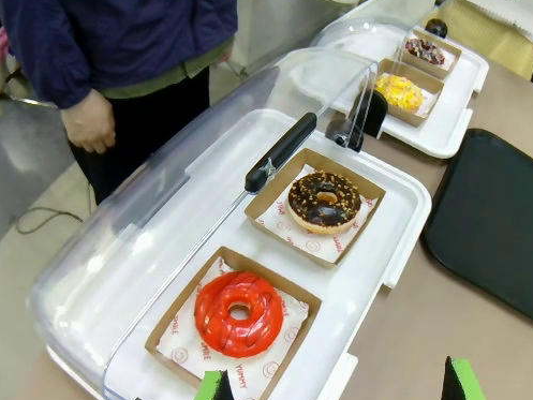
Splitting the photo down the middle, which half would be wrong to throw away if the black tray at column 502, row 224 is needed, left or right?

right

Numbering the items starting from the image's right edge, which gets number 1, the red-glazed donut at column 235, row 337 or the chocolate donut at column 323, row 197?

the chocolate donut

